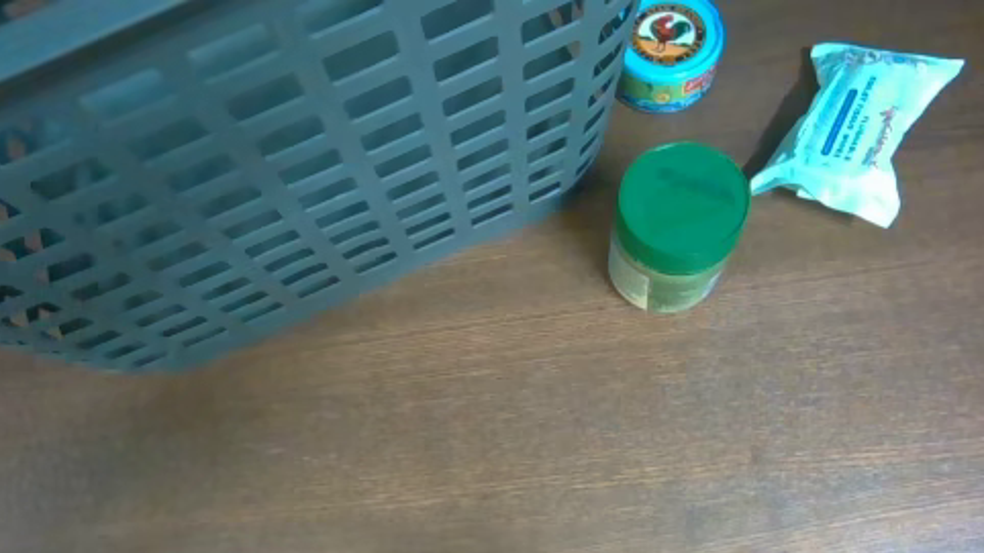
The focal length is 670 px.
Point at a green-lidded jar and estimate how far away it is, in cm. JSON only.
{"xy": [682, 196], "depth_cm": 33.8}
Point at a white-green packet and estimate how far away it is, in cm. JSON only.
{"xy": [882, 84], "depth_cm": 40.0}
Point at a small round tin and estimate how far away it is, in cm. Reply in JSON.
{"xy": [678, 41], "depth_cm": 42.6}
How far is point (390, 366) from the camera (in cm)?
41.9
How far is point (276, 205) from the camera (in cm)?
28.9
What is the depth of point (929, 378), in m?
0.379
